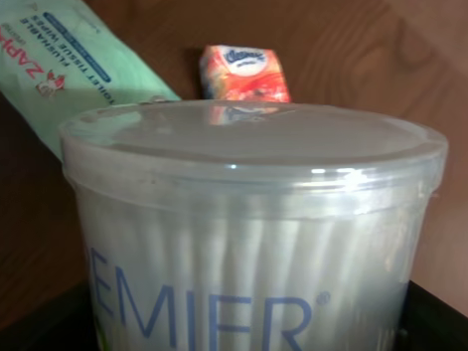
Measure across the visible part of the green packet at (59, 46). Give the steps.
Physical size ≈ 7.1 cm
Endpoints: (10, 102), (92, 11)
Size in pixels = √((92 - 10)² + (102 - 11)²) = 122 px
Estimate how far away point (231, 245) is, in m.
0.06
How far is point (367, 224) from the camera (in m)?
0.06
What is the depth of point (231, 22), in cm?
27.2
